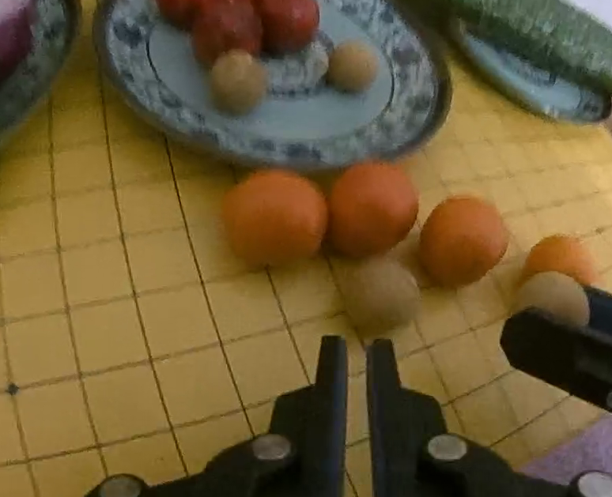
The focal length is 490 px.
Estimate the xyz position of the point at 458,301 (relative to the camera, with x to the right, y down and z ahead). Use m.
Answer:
(0.061, 0.022, 0.188)

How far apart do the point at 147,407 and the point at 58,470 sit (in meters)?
0.04

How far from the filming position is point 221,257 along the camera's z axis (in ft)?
0.56

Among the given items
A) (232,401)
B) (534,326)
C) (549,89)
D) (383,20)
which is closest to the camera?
(534,326)

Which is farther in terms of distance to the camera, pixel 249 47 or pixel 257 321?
pixel 249 47

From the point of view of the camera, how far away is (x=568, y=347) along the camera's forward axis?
110 mm

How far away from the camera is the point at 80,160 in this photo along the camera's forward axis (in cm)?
17.2

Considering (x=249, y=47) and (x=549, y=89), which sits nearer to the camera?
(x=249, y=47)

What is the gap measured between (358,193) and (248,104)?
6.3 cm

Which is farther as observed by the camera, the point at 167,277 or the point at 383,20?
the point at 383,20

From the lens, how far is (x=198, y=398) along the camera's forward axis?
14.4 cm

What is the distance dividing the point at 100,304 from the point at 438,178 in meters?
0.16

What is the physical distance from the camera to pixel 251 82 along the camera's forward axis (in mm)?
184

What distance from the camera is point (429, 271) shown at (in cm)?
18.3

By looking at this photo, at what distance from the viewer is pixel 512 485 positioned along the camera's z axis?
0.07 m

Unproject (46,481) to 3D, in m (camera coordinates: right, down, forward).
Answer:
(-0.079, 0.069, 0.117)

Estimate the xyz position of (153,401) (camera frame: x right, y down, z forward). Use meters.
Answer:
(-0.048, 0.047, 0.140)

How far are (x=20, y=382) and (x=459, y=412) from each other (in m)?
0.15

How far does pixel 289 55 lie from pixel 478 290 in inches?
5.63

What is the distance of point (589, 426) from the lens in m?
0.17

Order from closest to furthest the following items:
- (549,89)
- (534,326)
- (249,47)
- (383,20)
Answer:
(534,326)
(249,47)
(383,20)
(549,89)

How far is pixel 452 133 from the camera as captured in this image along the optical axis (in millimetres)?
239

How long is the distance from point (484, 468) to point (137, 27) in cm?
22.2
